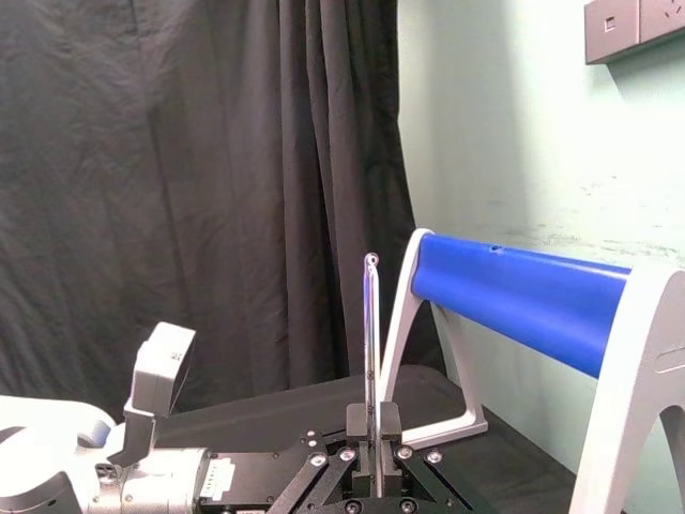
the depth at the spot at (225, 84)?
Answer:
It's roughly 108.8 centimeters from the lens.
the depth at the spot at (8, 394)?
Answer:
It's roughly 126.6 centimeters from the lens.
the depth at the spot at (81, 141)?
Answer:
It's roughly 113.4 centimeters from the lens.
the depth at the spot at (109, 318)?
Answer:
It's roughly 121.4 centimeters from the lens.
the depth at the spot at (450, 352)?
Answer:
It's roughly 109.8 centimeters from the lens.
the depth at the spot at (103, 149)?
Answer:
It's roughly 113.4 centimeters from the lens.
